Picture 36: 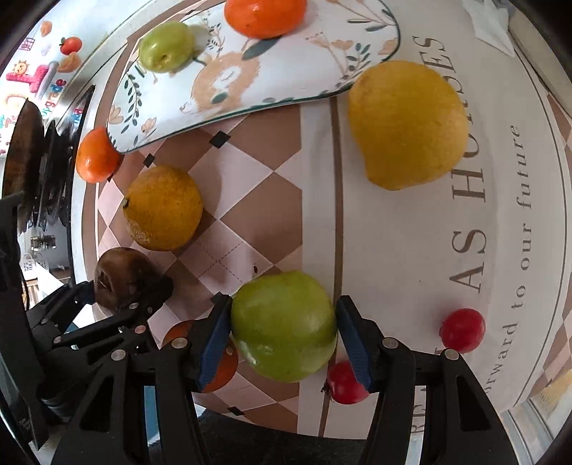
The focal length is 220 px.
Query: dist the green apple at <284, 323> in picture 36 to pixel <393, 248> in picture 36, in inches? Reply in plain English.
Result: The segment joining the green apple at <284, 323> in picture 36 and pixel <393, 248> in picture 36 has a length of 3.0 inches.
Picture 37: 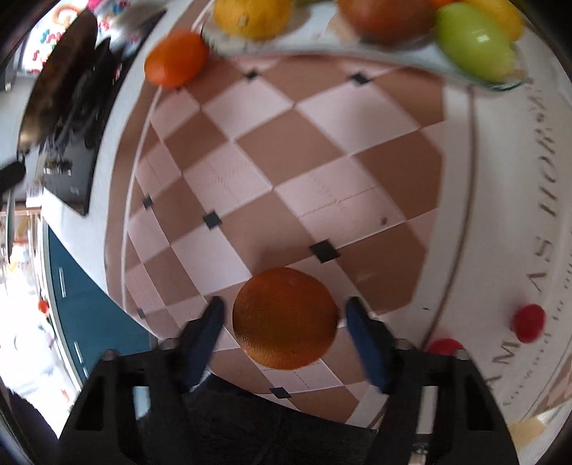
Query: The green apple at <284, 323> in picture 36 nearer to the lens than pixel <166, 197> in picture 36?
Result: Yes.
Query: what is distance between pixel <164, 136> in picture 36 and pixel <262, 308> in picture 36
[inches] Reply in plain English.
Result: In the real scene, pixel <164, 136> in picture 36 and pixel <262, 308> in picture 36 are separated by 5.2 inches, point to point.
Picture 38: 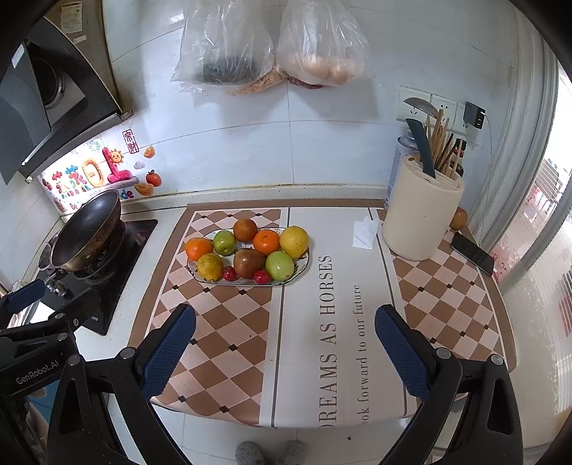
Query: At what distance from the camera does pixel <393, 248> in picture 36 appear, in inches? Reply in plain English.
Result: Pixel <393, 248> in picture 36 sits 4.7 inches from the camera.
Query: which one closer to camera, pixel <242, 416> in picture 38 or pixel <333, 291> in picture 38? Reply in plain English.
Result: Looking at pixel <242, 416> in picture 38 and pixel <333, 291> in picture 38, what sits nearer the lens is pixel <242, 416> in picture 38.
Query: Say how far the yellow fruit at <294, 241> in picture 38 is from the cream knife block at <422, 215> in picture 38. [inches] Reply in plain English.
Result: Between the yellow fruit at <294, 241> in picture 38 and the cream knife block at <422, 215> in picture 38, the distance is 10.4 inches.
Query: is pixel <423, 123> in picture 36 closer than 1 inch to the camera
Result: No.
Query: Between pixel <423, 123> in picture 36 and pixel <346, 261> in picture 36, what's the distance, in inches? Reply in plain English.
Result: The direct distance between pixel <423, 123> in picture 36 and pixel <346, 261> in picture 36 works out to 3.4 inches.
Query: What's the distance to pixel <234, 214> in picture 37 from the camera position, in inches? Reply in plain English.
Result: The distance between the lens and pixel <234, 214> in picture 37 is 5.9 inches.
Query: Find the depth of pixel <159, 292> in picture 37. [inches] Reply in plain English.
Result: The estimated depth of pixel <159, 292> in picture 37 from the camera is 7.2 inches.
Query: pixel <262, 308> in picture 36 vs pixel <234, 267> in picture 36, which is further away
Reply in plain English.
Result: Seen from the camera, of pixel <262, 308> in picture 36 and pixel <234, 267> in picture 36 the further one is pixel <234, 267> in picture 36.
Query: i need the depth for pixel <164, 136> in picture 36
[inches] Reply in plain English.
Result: The depth of pixel <164, 136> in picture 36 is 4.9 inches.
